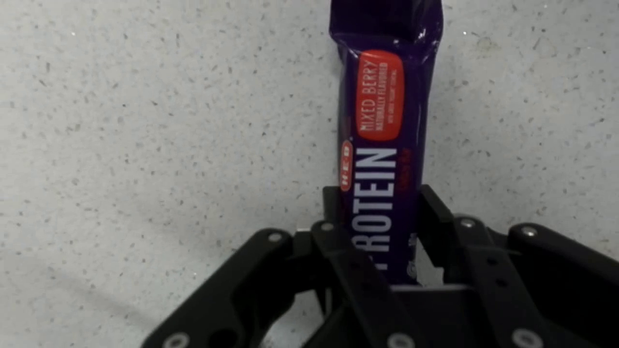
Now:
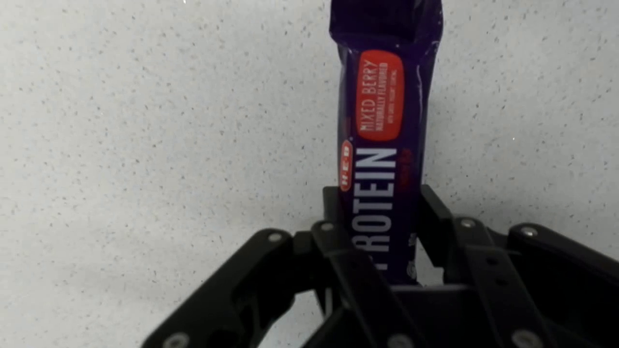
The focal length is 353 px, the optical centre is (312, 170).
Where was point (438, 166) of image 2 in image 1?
[567, 20]
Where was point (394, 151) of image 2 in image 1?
moved
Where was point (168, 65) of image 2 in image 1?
out of view
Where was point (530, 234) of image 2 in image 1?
on the gripper
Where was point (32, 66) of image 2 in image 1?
out of view
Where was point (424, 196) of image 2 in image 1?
on the gripper
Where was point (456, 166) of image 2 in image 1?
[594, 30]
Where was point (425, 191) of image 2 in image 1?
on the gripper
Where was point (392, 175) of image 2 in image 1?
moved
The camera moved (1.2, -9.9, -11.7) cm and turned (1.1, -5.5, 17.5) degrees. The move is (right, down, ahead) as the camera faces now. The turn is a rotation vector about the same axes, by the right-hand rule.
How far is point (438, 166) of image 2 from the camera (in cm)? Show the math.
Same point in image 1: (567, 20)
Lens distortion: small
With the camera's turn undone = (567, 20) rotated by (-1.1, 5.5, -17.5) degrees = (557, -61)
Parallax in y = -61 - 166 = -227 px
Pixels from centre = -61 - 170 = -231 px
Depth = (focal length · move down - pixels from centre · move ahead) / parallax = (353 · (-9.9) - (-231) · (-11.7)) / (-227) = (-3494.7 - 2702.7) / (-227) = -6197.4 / (-227) = 27.3 cm
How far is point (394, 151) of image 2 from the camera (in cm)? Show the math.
Same point in image 1: it moved, so can't triangulate
Estimated depth ≈ 14.3 cm
